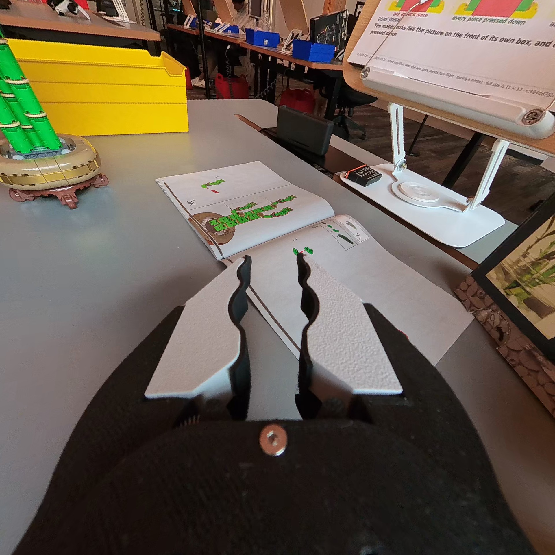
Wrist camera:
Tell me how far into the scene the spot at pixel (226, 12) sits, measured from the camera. The depth is 102.2 inches.
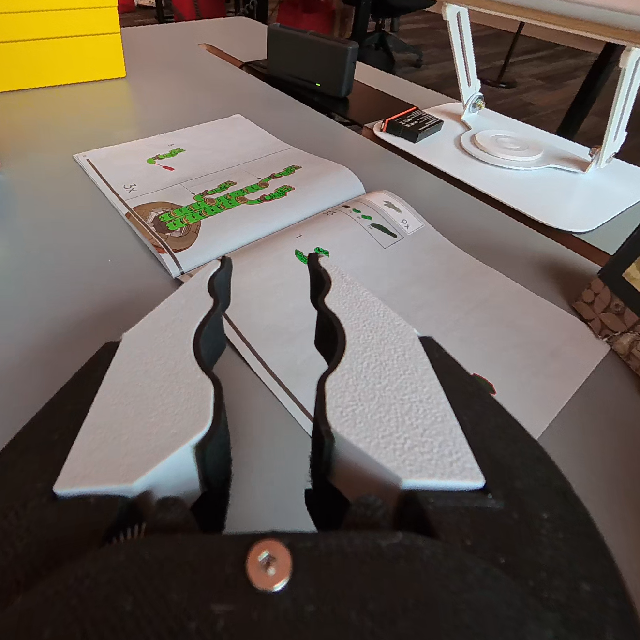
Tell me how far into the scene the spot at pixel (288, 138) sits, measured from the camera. The depth is 15.0 inches.
